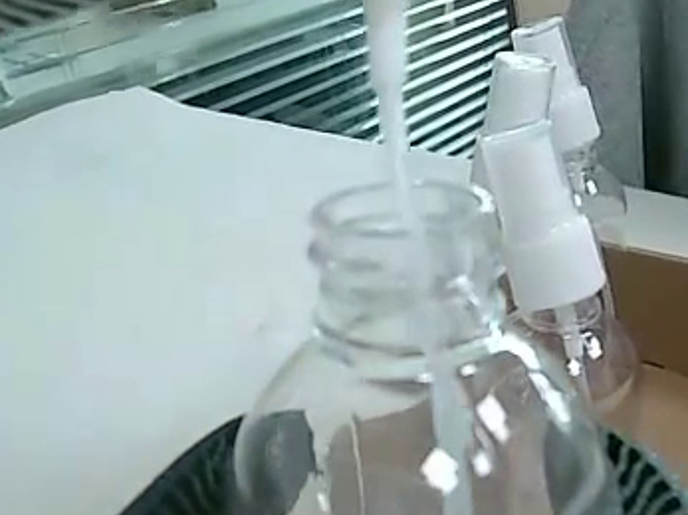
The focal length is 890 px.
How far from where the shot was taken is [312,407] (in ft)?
0.34

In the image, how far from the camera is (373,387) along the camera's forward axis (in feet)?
0.34

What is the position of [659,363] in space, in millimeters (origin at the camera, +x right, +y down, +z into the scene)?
(145, 49, 397)

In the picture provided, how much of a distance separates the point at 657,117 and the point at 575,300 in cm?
36.5

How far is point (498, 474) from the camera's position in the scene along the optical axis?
0.334 ft

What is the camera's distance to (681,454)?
0.35 m

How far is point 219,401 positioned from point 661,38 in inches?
13.20

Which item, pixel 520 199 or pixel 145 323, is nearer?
pixel 520 199

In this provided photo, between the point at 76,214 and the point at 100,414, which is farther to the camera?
the point at 76,214

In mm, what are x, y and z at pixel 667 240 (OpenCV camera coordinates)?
(185, -10, 497)

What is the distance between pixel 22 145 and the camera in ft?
2.44

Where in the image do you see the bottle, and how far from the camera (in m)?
(423, 401), 0.101 m

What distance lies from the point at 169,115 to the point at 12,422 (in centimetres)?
39.3

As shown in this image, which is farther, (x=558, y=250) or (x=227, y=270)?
(x=227, y=270)

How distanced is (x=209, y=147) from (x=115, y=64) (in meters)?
0.36

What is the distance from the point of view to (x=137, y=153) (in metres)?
0.69

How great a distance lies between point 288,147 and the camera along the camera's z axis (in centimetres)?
67.5

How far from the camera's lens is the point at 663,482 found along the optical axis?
0.340 feet
